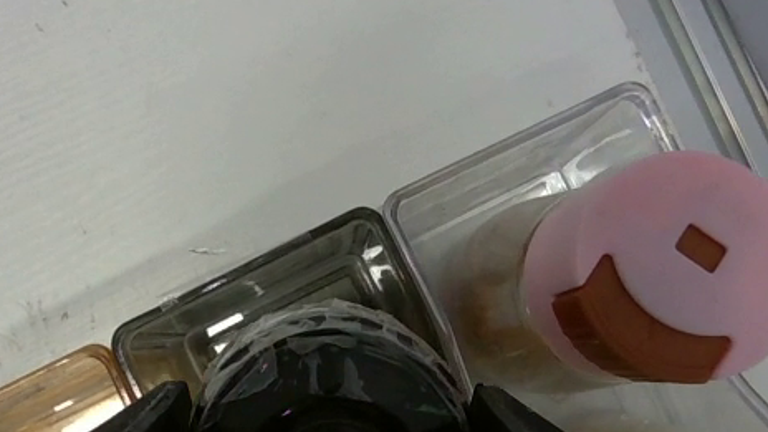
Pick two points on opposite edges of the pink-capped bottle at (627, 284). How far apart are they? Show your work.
True span: about 4.1 cm
Edge pixels: (599, 178), (654, 381)
Apparent span = sqrt((654 - 599)^2 + (381 - 178)^2) = 210 px
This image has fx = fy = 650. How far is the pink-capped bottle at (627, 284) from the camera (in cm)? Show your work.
Depth = focal length * true span / apparent span = 650 * 4.1 / 210 = 12.7 cm
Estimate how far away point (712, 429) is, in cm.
23.2
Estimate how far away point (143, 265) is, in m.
0.237
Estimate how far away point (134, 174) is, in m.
0.238
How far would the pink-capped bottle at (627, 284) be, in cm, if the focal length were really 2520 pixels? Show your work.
Depth = focal length * true span / apparent span = 2520 * 4.1 / 210 = 49.2 cm
